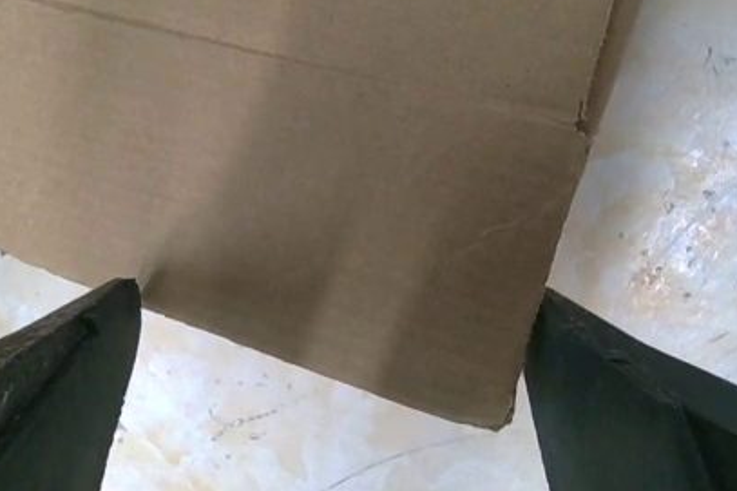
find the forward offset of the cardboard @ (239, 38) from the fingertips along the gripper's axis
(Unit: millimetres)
33 millimetres
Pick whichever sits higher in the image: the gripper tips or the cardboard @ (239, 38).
the cardboard @ (239, 38)
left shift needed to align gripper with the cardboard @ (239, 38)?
yes
